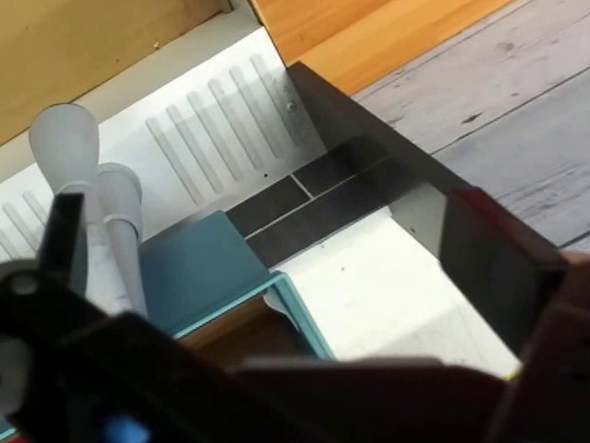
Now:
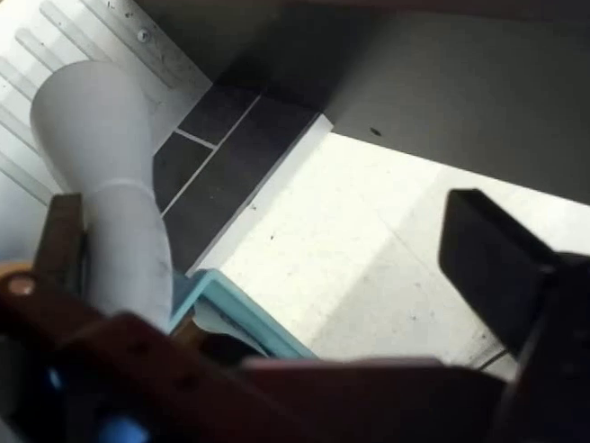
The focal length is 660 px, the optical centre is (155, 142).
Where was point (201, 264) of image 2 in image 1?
[278, 267]
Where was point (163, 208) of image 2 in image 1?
[263, 224]
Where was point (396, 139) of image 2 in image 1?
[422, 239]
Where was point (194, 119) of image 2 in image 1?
[305, 172]
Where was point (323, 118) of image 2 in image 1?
[387, 208]
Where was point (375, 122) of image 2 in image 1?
[414, 224]
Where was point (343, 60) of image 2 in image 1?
[401, 186]
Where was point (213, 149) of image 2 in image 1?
[311, 198]
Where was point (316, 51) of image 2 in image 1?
[389, 173]
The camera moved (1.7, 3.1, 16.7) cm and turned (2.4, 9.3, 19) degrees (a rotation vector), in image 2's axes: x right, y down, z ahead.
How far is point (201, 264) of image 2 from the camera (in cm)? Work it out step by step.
Match in image 1: (278, 267)
Lens distortion: small
With the camera's turn undone = (278, 267) rotated by (-2.4, -9.3, -19) degrees = (210, 263)
Shift in x = 210 − 201 = 9 px, too small to triangulate
Depth by eye ≈ 27.3 cm
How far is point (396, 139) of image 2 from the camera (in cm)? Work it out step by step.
Match in image 1: (422, 239)
Lens distortion: small
With the camera's turn undone = (422, 239) rotated by (-2.4, -9.3, -19) degrees = (327, 190)
Shift in x = 327 − 396 = -69 px
Pixels from centre = 327 − 155 = 172 px
Depth = (focal length × move right − pixels from centre × move ahead) ÷ shift = (660 × 1.7 − 172 × 16.7) ÷ (-69) = (1122 − 2872.4) ÷ (-69) = -1750.4 ÷ (-69) = 25.4 cm
